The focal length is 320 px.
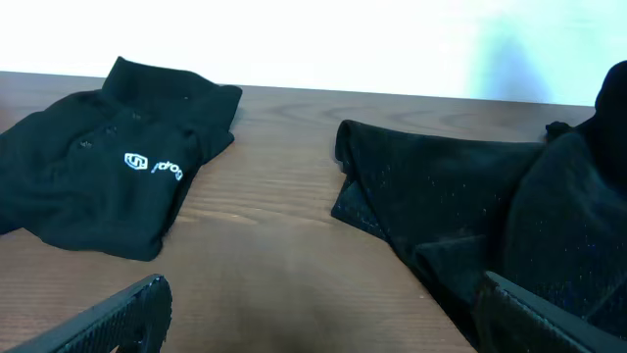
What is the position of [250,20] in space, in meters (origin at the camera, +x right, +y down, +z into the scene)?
(-0.112, -0.264, 0.534)

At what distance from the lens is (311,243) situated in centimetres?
31.0

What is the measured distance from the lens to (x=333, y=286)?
10.80 inches

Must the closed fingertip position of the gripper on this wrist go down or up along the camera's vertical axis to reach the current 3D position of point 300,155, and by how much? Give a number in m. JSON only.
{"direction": "up", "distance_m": 0.063}

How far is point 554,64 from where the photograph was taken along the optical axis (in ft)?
2.020

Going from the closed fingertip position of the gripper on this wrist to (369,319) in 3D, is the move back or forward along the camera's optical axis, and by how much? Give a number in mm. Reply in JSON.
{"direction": "forward", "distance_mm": 158}

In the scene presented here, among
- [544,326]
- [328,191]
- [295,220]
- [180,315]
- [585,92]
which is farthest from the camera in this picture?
[585,92]

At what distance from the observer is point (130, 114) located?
0.395 metres

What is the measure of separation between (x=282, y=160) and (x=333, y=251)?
156 millimetres

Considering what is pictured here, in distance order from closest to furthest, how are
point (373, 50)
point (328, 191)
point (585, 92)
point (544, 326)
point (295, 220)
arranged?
point (544, 326), point (295, 220), point (328, 191), point (373, 50), point (585, 92)

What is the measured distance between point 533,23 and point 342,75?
0.355m

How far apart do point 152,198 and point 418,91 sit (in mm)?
521

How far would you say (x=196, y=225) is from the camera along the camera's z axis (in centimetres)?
31.6

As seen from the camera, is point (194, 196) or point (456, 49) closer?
point (194, 196)

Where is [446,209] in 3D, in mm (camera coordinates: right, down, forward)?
(136, 34, 334)

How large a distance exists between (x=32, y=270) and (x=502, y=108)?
0.716 m

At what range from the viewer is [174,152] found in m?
0.344

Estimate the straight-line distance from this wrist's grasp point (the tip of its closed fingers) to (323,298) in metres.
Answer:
0.182

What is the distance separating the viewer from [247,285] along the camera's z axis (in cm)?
26.8

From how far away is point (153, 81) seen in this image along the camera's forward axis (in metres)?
0.454

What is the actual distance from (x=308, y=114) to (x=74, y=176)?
1.074 ft

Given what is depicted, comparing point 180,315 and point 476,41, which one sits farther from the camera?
point 476,41

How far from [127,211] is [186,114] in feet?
0.572

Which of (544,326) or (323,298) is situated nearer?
(544,326)

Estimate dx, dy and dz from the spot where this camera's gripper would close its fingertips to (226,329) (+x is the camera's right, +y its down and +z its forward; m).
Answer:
(-0.066, 0.081, 0.142)

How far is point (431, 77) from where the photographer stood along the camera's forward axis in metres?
0.614

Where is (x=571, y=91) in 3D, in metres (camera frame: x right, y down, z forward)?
(0.528, -0.177, 0.652)
